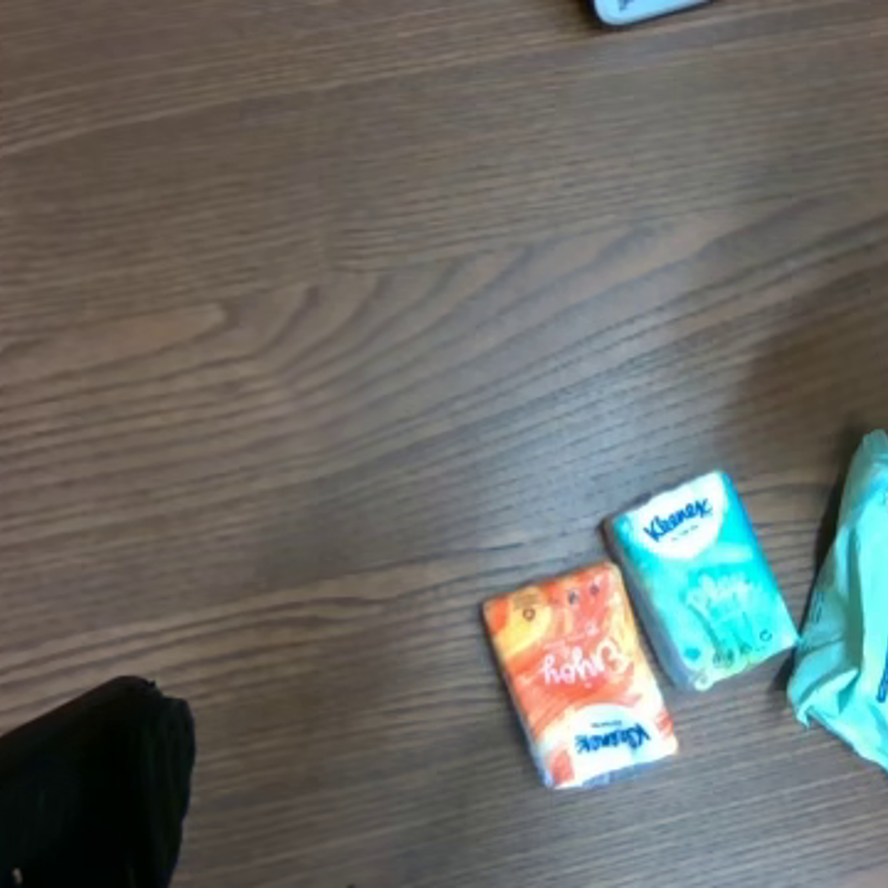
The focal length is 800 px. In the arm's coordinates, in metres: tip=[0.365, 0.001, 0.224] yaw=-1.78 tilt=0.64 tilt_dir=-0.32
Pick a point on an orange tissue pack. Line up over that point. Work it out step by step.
Orange tissue pack: at (563, 627)
Where the gripper would land: (510, 634)
Gap right in the image ≈ 0.019 m
Gap up in the image ≈ 0.002 m
Image right, in the arm's axes = (cos(yaw), sin(yaw)) = (cos(-1.78), sin(-1.78)) = (-0.208, -0.978)
Image up, in the arm's axes = (-sin(yaw), cos(yaw)) = (0.978, -0.208)
Move = gap right · image right + gap up · image up = 0.019 · (-0.208, -0.978) + 0.002 · (0.978, -0.208) = (-0.002, -0.019) m
Target = tip + move = (0.365, 0.001) + (-0.002, -0.019) = (0.363, -0.018) m
Distance to move = √((-0.002)² + (-0.019)²) = 0.019 m
Lined up already (within 0.02 m)? 0.019 < 0.02, so yes
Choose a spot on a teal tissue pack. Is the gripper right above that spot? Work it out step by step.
Teal tissue pack: at (684, 541)
Where the gripper would land: (510, 634)
Gap right in the image ≈ 0.064 m
Gap up in the image ≈ 0.034 m
Image right, in the arm's axes = (cos(yaw), sin(yaw)) = (cos(-1.78), sin(-1.78)) = (-0.208, -0.978)
Image up, in the arm's axes = (-sin(yaw), cos(yaw)) = (0.978, -0.208)
Move = gap right · image right + gap up · image up = 0.064 · (-0.208, -0.978) + 0.034 · (0.978, -0.208) = (0.020, -0.070) m
Target = tip + move = (0.365, 0.001) + (0.020, -0.070) = (0.385, -0.069) m
Distance to move = √(0.020² + (-0.070)²) = 0.073 m
Lined up (within 0.02 m)? 0.073 ≥ 0.02, so no
